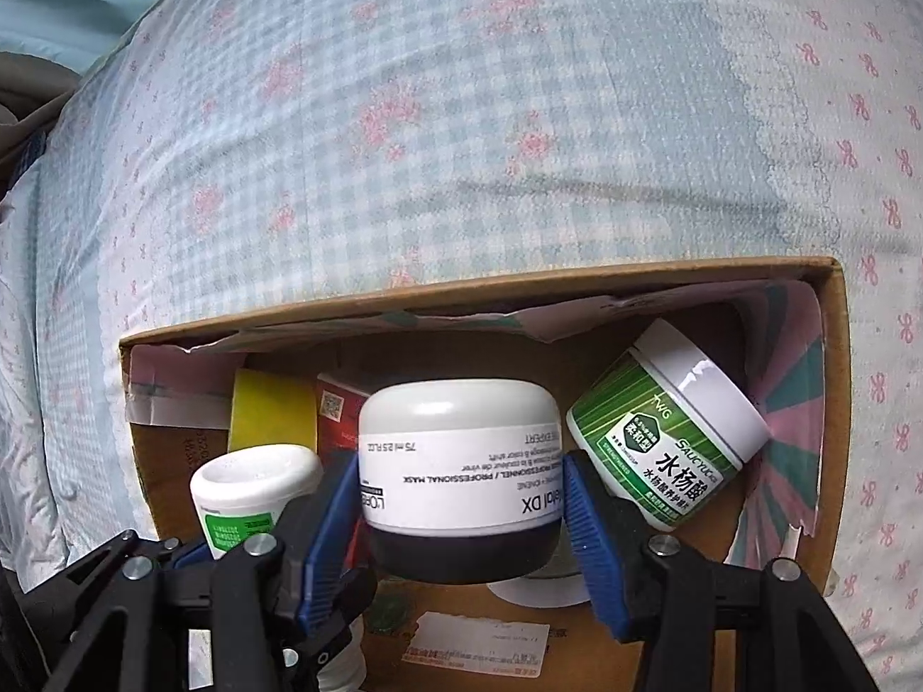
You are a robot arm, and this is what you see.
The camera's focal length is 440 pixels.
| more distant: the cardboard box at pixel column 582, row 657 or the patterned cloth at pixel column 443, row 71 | The patterned cloth |
